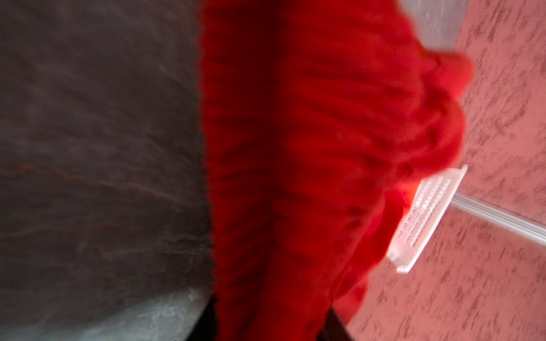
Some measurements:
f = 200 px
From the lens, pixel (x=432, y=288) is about 64.4 cm away.
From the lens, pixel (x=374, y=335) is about 64.6 cm away.
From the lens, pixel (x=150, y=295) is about 8.0 cm away.
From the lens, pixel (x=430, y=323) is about 61.2 cm away.
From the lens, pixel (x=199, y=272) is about 9.7 cm away.
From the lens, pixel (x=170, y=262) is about 8.0 cm away.
